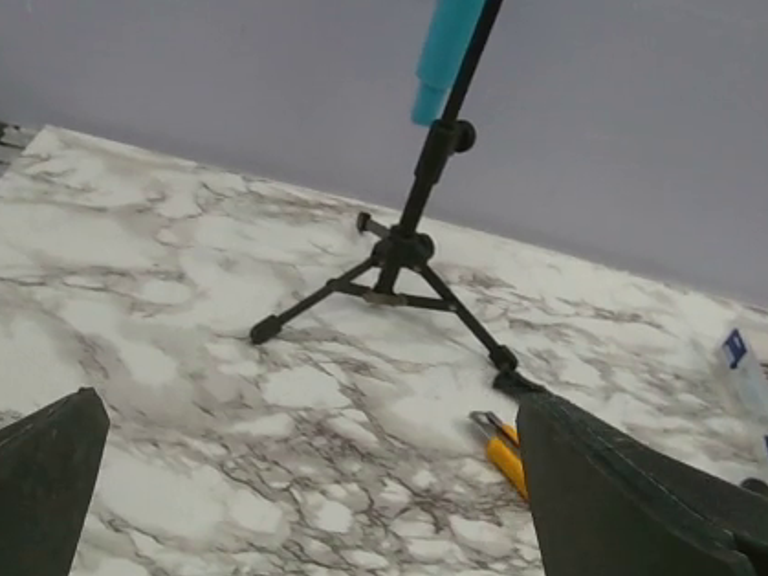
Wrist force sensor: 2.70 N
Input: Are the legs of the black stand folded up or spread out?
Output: Spread out
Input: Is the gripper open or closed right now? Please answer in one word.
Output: Open
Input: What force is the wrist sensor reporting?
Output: The wrist sensor is reporting a force of 2.70 N.
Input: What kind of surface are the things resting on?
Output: A white marble-patterned surface
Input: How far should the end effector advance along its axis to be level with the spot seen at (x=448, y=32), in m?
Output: 0.389
